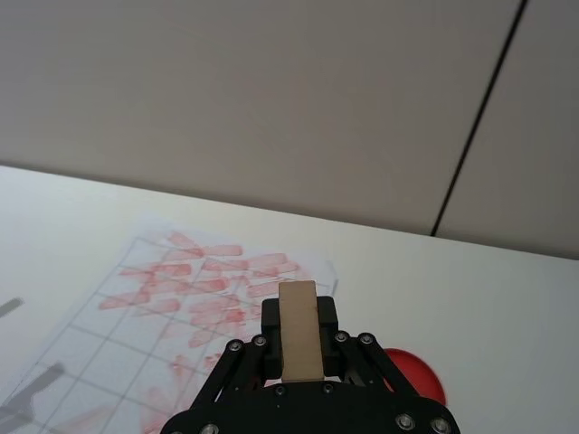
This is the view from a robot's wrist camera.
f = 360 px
Measured in 3D, the distance from the stamp @ [298, 330] to the paper @ [171, 307] is 0.18 m.
The distance separating pixel [368, 211] and pixel [406, 221] is roughly 0.04 m.
The paper @ [171, 307] sits 0.30 m from the camera.
Comparing the stamp @ [298, 330] and pixel [406, 221], the more distant object is pixel [406, 221].
From the lens, pixel [142, 221] is about 0.37 m away.
Comparing pixel [555, 298] with pixel [403, 392], the nearer to the camera is pixel [403, 392].
The distance between the lens and pixel [545, 18] is 0.22 m.
The z-distance from the camera to pixel [368, 211] is 0.36 m.
